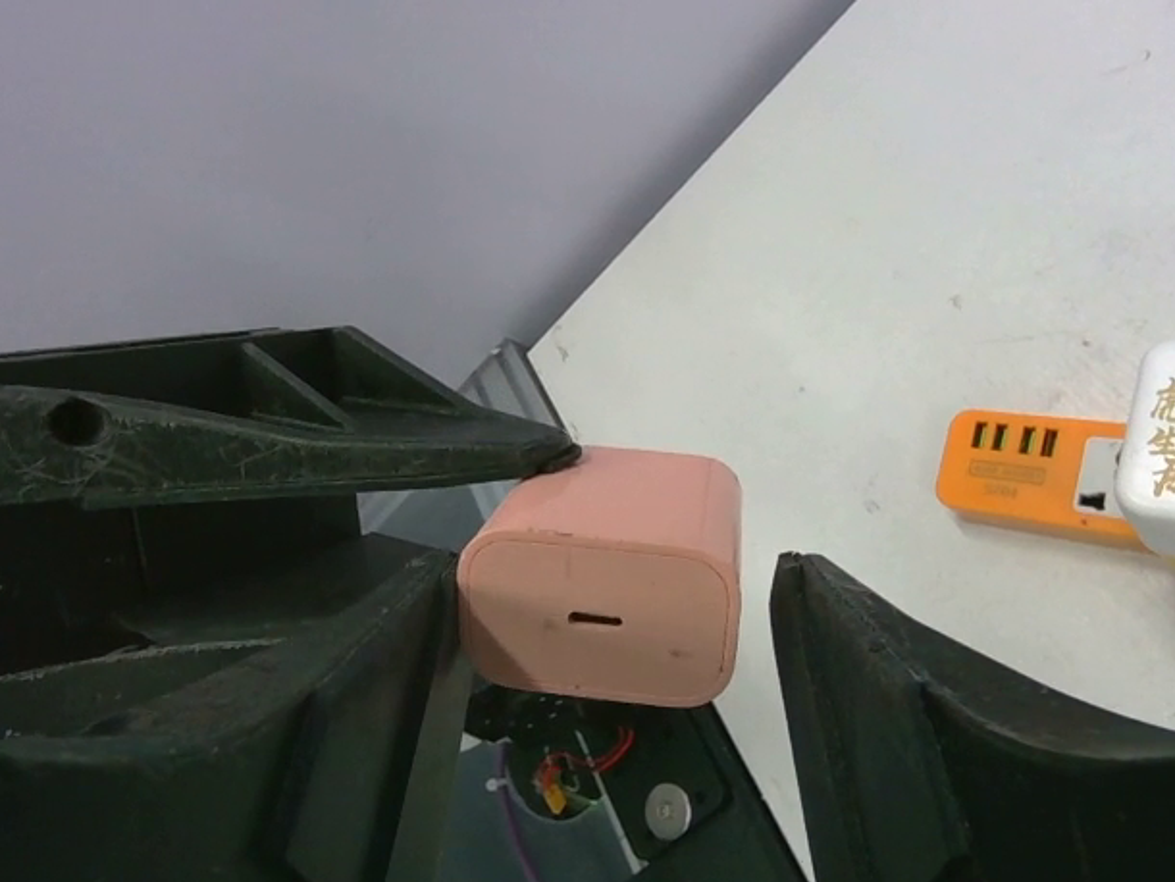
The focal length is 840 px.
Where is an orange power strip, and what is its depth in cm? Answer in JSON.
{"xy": [1029, 463], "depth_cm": 37.4}
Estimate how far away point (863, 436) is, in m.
0.46
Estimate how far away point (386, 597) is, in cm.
11.4
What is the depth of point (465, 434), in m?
0.15
